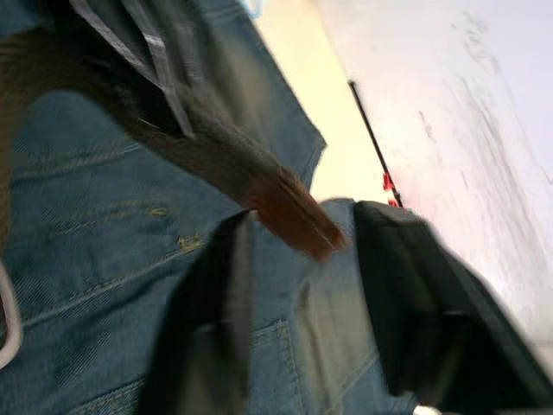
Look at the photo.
[request] I want to know how far the spot at pixel column 182, row 162 is from the camera. (Unit: centimeters)
[reply] 11.3
[request] depth from camera for the spot at pixel column 445, row 105
(Unit: centimeters)
[reply] 62.2
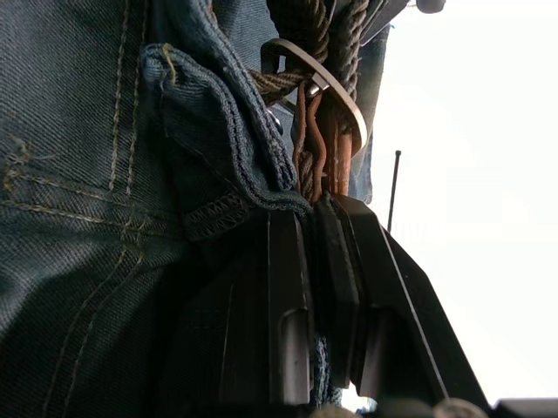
[request] I want to know how far the spot at pixel column 302, row 131 is from the camera. (Unit: centimeters)
[reply] 8.7
[request] depth from camera for the spot at pixel column 250, row 181
(Unit: centimeters)
[reply] 7.7
